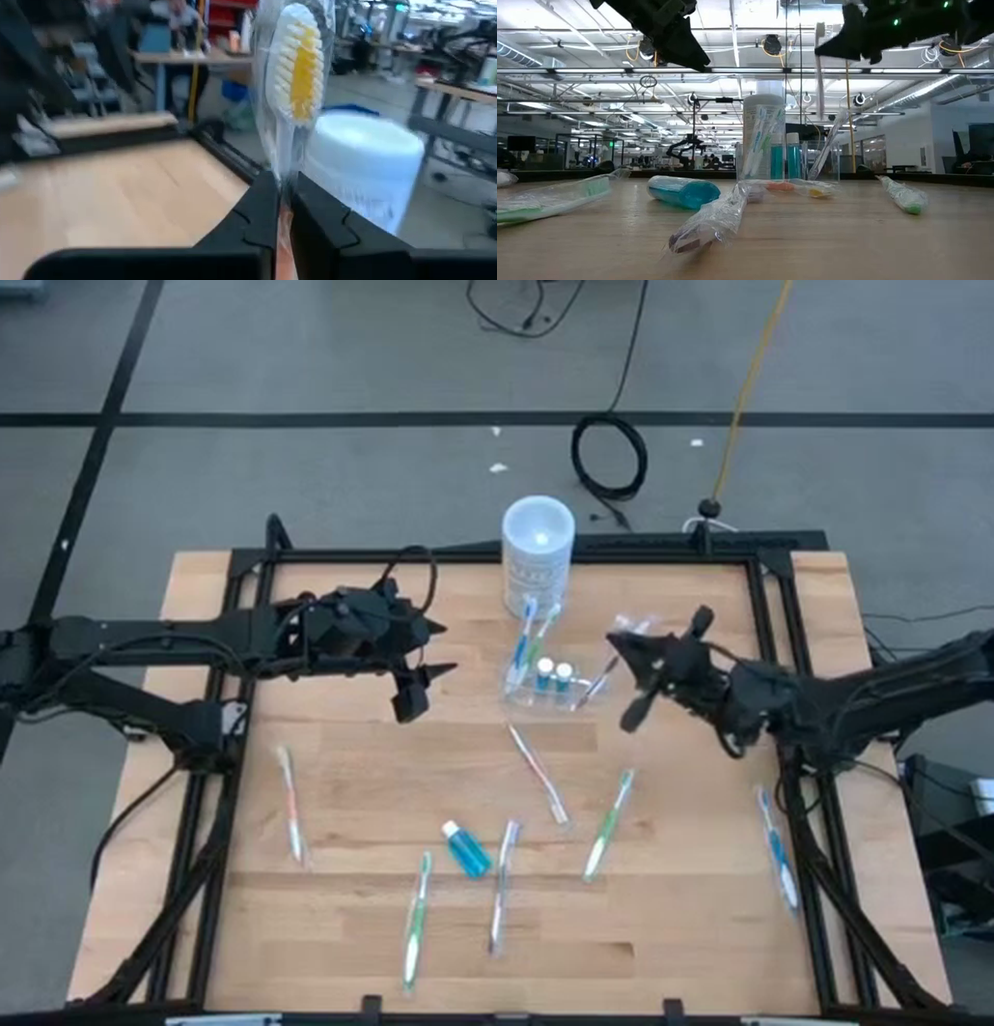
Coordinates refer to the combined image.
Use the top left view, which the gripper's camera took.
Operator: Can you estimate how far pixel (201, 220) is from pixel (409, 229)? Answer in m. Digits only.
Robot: 1.868
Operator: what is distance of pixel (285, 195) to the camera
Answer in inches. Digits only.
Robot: 3.6
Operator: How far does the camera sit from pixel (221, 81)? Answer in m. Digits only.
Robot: 3.887
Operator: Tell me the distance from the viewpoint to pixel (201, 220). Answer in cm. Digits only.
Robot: 48.0
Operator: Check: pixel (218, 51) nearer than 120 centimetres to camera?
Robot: no
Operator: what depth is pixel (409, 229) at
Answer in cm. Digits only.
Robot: 195.0
